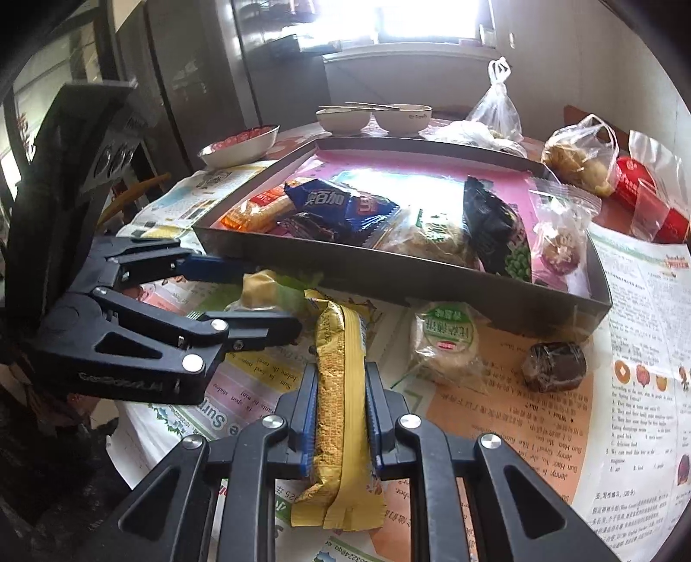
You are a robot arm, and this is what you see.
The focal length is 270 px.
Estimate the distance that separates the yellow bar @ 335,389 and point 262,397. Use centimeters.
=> About 5.4 cm apart.
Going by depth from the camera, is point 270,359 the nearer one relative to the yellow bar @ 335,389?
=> No
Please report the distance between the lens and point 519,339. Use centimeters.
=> About 13.0 cm from the camera.
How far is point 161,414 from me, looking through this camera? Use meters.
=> Point 161,414 sits about 0.123 m away.
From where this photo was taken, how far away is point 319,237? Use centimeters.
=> Roughly 16.9 cm.
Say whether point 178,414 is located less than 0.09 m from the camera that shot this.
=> No
